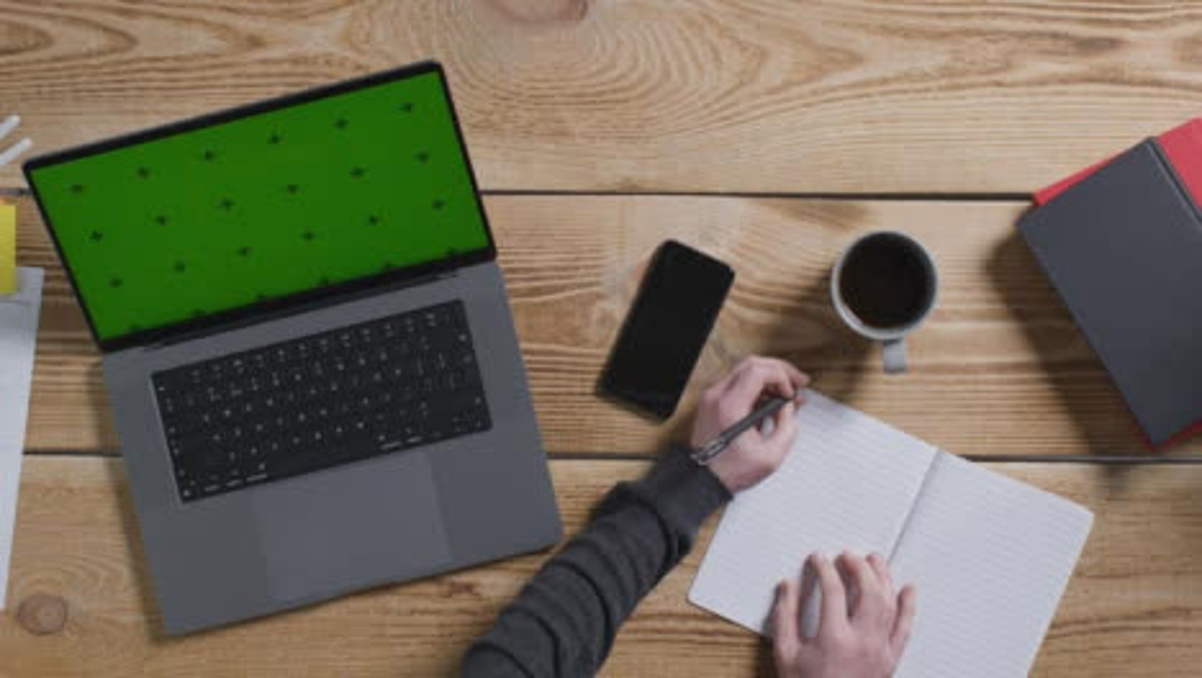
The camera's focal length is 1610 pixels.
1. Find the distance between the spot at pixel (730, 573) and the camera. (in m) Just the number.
1.35
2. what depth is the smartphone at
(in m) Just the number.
1.35
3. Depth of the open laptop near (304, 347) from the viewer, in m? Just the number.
1.32
